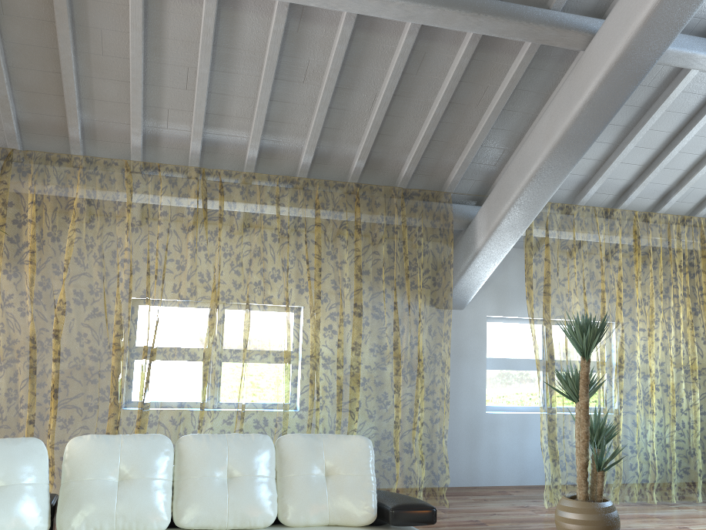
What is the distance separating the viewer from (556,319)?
11.7 meters

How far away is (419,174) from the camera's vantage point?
18.8 ft

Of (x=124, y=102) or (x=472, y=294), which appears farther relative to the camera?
(x=472, y=294)

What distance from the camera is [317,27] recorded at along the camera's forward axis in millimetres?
4380

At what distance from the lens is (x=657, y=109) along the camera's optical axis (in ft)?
17.1

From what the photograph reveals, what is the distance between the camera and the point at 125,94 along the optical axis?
4708 millimetres

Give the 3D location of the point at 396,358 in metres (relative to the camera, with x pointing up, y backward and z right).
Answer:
(-2.07, -15.11, 0.95)

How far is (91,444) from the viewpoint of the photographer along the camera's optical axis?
3.08 meters

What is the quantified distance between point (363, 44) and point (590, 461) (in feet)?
27.6

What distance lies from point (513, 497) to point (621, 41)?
3.89m

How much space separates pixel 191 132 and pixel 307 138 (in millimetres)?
865

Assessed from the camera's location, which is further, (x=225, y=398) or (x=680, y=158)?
(x=225, y=398)

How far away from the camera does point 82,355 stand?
10526 millimetres

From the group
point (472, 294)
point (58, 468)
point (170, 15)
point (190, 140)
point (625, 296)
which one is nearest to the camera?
point (170, 15)

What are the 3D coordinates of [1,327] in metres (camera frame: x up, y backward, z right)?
(-0.94, -10.40, -5.36)

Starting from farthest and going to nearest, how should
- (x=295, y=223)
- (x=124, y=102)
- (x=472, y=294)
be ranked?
1. (x=295, y=223)
2. (x=472, y=294)
3. (x=124, y=102)

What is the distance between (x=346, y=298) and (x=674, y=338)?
6.16 m

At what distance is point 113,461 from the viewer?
10.0 feet

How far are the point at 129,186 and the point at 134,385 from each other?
21.3 ft

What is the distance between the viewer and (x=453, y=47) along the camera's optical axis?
462 cm

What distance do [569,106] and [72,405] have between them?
8.66 meters

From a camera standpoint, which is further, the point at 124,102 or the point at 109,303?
the point at 109,303

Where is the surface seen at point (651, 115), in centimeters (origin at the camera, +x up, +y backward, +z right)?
(116, -527, 231)
